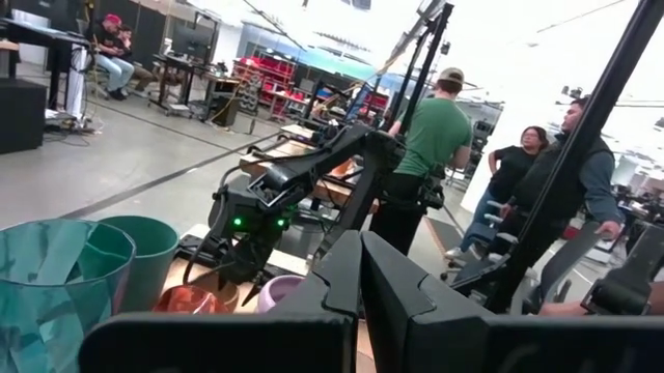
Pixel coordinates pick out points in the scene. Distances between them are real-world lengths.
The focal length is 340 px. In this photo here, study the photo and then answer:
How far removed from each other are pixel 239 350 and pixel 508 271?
789 mm

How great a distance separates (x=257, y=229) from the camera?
2.047ft

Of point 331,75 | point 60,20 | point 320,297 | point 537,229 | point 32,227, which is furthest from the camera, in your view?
point 331,75

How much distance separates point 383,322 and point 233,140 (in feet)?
17.280

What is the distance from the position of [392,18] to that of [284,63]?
171.5 cm

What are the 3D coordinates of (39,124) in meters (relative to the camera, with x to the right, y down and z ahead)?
(-2.509, -0.550, 2.835)

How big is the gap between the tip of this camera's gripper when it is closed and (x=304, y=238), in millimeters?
2567

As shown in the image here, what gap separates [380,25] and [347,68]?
0.736 metres

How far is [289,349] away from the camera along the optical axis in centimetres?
3.5

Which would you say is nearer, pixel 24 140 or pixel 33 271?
pixel 33 271

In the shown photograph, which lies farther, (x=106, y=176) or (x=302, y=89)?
(x=302, y=89)

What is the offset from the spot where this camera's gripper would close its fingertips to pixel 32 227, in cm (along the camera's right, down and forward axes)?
(-24.7, 1.1, 15.2)

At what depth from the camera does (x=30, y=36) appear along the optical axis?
3.029 meters

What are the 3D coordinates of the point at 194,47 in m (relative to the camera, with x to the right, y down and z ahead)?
(-2.068, -2.109, 4.946)

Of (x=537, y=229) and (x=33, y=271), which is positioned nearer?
(x=33, y=271)

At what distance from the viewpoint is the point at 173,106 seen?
5259 millimetres

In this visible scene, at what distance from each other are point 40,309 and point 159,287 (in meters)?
0.152

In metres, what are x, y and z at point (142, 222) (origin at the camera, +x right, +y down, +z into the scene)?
(-0.216, 0.037, 0.377)

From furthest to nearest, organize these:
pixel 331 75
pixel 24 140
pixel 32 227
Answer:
pixel 331 75
pixel 24 140
pixel 32 227

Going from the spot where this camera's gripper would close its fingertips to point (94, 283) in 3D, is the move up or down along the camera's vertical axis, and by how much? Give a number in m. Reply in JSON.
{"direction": "down", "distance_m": 0.044}

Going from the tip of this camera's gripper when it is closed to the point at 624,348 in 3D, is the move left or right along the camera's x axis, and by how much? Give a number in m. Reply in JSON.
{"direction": "right", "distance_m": 0.021}

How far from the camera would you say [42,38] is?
3.094 metres

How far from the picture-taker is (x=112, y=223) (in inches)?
14.26

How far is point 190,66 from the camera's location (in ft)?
16.284

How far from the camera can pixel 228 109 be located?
549.9 centimetres

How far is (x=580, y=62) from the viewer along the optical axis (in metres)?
3.635

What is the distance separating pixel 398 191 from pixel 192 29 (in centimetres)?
458.7
